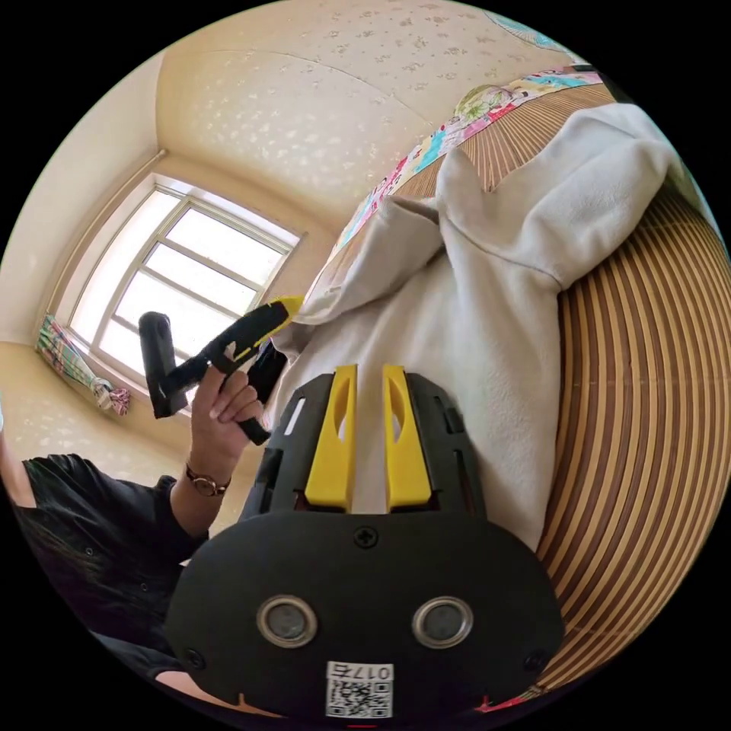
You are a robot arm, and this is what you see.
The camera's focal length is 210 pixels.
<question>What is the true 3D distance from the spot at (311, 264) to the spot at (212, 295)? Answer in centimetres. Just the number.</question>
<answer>93</answer>
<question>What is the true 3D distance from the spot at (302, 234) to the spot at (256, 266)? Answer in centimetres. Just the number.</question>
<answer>52</answer>
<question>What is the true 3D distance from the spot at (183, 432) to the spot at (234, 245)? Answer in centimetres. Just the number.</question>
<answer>169</answer>
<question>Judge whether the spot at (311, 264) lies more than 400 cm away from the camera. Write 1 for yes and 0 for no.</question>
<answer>0</answer>
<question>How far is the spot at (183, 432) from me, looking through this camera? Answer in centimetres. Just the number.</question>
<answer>125</answer>
